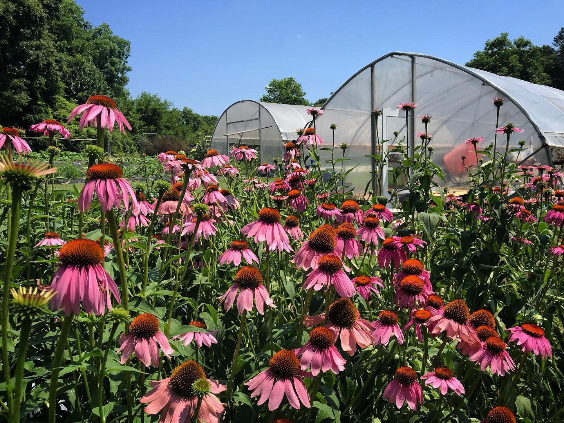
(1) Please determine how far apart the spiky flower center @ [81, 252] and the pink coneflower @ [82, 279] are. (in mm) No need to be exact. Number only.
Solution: 27
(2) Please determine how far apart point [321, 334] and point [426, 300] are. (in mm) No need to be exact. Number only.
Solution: 147
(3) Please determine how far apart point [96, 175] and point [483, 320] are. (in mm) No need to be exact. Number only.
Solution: 453
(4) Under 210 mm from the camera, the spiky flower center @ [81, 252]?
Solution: No
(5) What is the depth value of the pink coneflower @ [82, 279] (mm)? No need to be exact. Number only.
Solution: 503
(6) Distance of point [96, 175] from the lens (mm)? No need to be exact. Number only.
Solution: 526
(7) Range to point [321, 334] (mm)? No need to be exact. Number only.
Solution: 536
